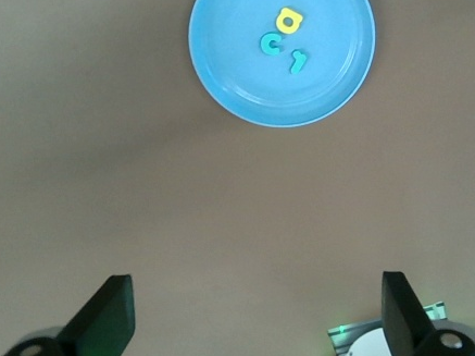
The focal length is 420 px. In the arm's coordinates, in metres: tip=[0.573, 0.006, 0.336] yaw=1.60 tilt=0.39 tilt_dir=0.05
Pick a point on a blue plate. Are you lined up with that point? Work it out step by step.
Blue plate: at (279, 74)
Going straight down, the gripper lands at: (273, 39)
Offset right in the picture ≈ 0.006 m
Offset up in the picture ≈ -0.042 m
Picture right, in the arm's axes = (cos(yaw), sin(yaw)) = (cos(1.60), sin(1.60)) = (-0.029, 1.000)
Picture up, in the arm's axes = (-sin(yaw), cos(yaw)) = (-1.000, -0.029)
Move = offset right × picture right + offset up × picture up = 0.006 × (-0.029, 1.000) + (-0.042) × (-1.000, -0.029) = (0.042, 0.007) m
Goal = tip + move = (0.573, 0.006) + (0.042, 0.007) = (0.615, 0.013) m
Distance to move = √(0.042² + 0.007²) = 0.043 m
Lined up (within 0.02 m)? 0.043 ≥ 0.02, so no
